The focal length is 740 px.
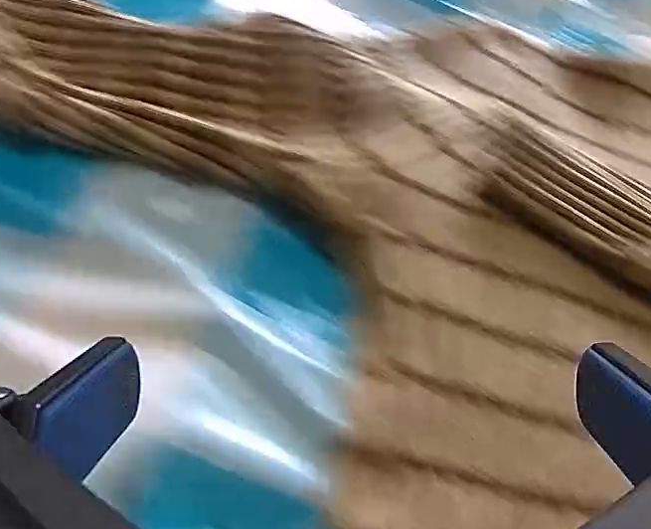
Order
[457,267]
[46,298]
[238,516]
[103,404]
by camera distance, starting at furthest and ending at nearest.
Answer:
[457,267], [46,298], [238,516], [103,404]

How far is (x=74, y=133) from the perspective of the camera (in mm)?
254

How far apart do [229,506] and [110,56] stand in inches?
7.11

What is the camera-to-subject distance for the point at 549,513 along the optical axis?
0.649 feet

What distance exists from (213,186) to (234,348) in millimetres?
68

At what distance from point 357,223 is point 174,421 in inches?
3.71

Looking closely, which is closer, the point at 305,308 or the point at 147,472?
the point at 147,472

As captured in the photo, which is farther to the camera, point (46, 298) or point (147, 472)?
point (46, 298)

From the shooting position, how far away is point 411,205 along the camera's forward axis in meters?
0.261

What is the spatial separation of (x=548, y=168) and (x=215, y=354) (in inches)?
5.72

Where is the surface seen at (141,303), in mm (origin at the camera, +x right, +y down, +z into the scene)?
(-56, 13, 222)

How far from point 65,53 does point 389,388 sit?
185mm

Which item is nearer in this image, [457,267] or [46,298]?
[46,298]

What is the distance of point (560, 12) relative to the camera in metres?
0.421

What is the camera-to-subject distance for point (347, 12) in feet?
1.171

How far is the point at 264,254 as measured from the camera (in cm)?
24.5

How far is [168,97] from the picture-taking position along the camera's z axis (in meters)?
0.270

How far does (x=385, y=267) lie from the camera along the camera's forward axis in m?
0.242

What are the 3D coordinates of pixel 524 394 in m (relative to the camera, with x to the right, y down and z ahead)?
(0.062, 0.041, 0.224)

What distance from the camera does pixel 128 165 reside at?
259mm

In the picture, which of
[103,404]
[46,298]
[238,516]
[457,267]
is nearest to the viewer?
[103,404]

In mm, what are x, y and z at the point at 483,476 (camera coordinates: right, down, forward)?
(44, 61, 202)

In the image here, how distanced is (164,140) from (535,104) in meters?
0.178
